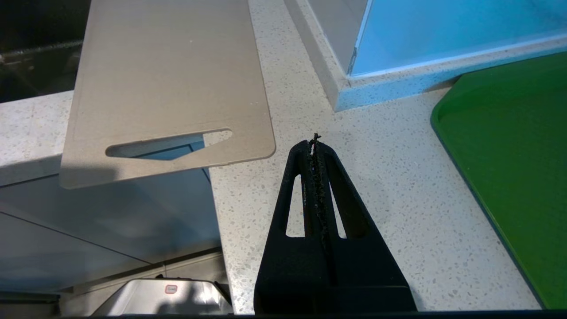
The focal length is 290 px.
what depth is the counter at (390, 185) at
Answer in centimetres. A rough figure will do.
42 cm
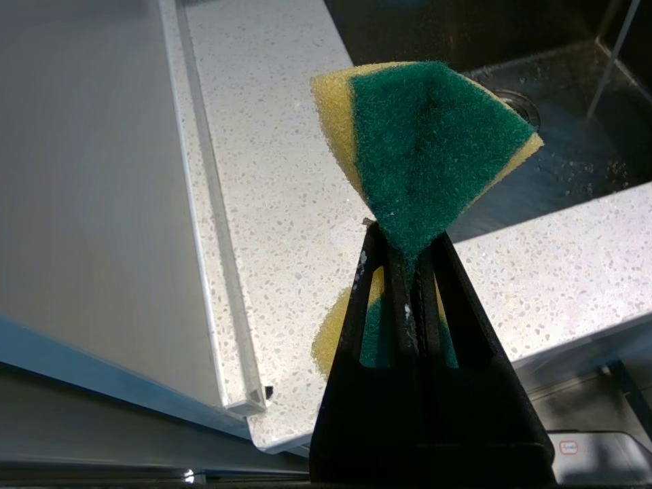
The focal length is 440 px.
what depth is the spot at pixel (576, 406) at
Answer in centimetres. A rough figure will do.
105 cm
